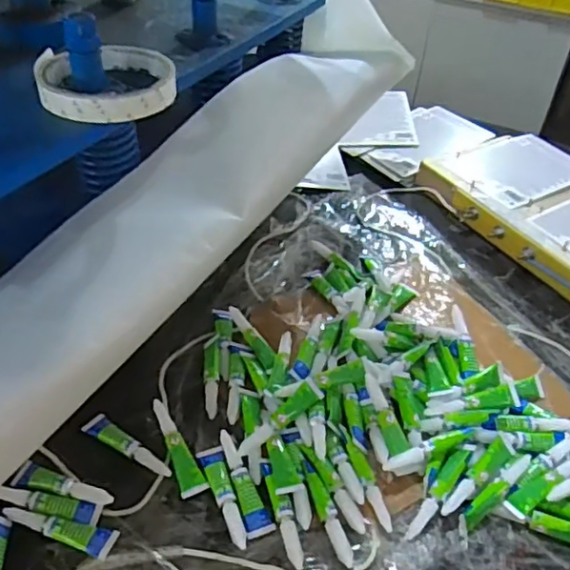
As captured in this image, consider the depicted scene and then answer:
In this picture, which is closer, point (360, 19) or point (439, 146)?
point (360, 19)

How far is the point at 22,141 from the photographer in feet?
1.17

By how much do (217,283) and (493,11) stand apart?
2.07 meters

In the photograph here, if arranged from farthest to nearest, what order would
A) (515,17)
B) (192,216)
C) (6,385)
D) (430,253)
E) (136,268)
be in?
(515,17) → (430,253) → (192,216) → (136,268) → (6,385)

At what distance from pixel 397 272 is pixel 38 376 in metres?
0.41

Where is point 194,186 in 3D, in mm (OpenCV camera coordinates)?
(-65, -71, 427)

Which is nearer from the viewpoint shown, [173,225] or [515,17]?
[173,225]

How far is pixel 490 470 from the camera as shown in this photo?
1.434 feet

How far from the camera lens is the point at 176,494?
1.422 ft

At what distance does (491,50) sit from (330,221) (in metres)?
1.94

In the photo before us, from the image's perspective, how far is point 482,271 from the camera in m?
0.65

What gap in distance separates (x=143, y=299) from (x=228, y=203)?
4.08 inches

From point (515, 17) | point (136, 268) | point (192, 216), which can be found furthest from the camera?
point (515, 17)

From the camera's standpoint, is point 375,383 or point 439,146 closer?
point 375,383

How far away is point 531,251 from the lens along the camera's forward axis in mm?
643

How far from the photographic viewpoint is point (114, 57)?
1.390 ft

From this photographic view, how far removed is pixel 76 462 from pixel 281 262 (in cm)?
28.8

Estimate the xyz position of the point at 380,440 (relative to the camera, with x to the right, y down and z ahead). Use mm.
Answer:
(73, 119, 452)

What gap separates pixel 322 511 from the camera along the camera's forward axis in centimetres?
41.8

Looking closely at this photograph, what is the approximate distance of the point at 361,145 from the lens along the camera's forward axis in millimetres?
817

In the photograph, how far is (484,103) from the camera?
240.9cm

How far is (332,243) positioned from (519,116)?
2027 millimetres

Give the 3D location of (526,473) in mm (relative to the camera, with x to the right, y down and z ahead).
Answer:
(182, 142, 447)
